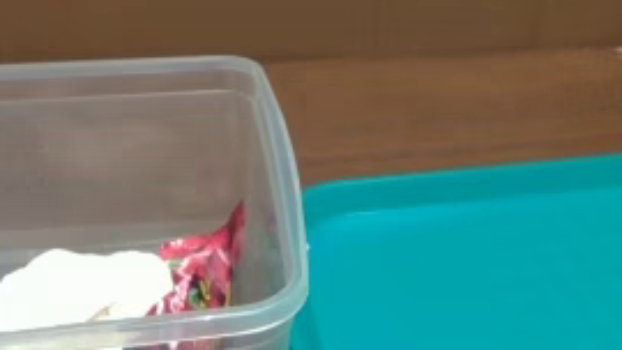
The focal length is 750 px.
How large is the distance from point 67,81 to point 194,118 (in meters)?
0.06

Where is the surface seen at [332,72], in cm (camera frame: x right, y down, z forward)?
(1.8, -8.2, 60.2)

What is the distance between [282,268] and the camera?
224 millimetres

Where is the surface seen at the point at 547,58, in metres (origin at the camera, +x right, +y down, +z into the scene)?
(0.204, -0.100, 0.635)

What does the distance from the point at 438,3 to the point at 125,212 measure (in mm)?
345

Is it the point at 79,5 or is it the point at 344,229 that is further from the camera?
the point at 79,5

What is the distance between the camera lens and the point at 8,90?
345 mm

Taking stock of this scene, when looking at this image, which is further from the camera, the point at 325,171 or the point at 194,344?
the point at 325,171

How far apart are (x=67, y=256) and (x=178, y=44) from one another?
31.5cm

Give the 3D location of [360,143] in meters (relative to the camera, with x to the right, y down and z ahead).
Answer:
(0.034, -0.021, 0.505)

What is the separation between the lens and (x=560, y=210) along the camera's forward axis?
429 millimetres

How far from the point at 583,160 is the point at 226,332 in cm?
31.7

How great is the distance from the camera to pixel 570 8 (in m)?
0.64

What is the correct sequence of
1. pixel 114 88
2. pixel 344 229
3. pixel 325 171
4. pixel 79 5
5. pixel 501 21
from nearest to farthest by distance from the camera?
pixel 114 88
pixel 344 229
pixel 325 171
pixel 79 5
pixel 501 21

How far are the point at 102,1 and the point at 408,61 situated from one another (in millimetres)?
250

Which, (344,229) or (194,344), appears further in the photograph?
(344,229)

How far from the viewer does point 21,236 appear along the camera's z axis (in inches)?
15.36

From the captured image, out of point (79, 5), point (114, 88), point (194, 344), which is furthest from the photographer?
point (79, 5)

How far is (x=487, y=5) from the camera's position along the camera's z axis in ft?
2.04

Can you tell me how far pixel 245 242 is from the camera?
0.34m

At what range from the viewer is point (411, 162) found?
484mm

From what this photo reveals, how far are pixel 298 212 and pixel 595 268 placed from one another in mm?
209

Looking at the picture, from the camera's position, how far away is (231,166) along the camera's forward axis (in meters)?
0.37
